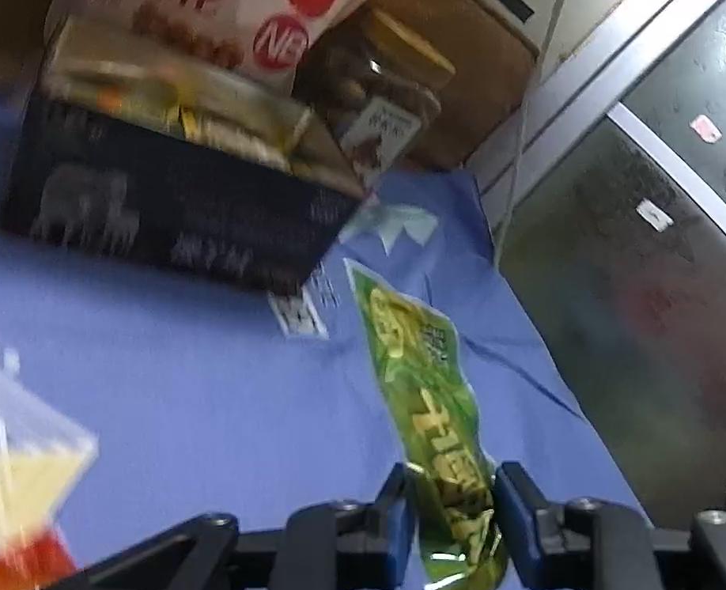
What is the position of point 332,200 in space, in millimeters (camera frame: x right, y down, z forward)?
(-18, -54, 339)

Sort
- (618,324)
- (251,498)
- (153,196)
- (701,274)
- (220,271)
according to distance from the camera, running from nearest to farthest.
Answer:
(251,498) < (153,196) < (220,271) < (701,274) < (618,324)

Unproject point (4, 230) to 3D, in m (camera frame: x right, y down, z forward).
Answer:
(-0.189, -0.036, 0.266)

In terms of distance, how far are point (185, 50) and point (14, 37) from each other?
138 millimetres

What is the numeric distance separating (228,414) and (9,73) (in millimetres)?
306

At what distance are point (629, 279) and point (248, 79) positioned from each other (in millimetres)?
448

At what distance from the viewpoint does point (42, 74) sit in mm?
236

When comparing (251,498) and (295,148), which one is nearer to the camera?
(251,498)

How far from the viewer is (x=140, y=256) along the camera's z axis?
31.0 cm

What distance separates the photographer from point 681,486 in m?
0.535

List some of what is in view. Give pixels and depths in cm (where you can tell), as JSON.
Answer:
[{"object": "blue tablecloth", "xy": [174, 391], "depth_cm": 26.5}, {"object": "dark box", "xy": [174, 209], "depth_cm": 30.0}, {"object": "green snack pouch", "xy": [427, 397]}]

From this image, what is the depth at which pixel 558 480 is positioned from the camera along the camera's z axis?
41.0 cm

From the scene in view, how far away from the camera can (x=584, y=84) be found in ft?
2.116

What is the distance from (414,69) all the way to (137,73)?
0.215 m

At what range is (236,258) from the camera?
34.1 cm

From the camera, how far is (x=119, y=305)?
28.3cm

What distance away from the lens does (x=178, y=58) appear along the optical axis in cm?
36.0

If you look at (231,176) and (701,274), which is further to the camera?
(701,274)
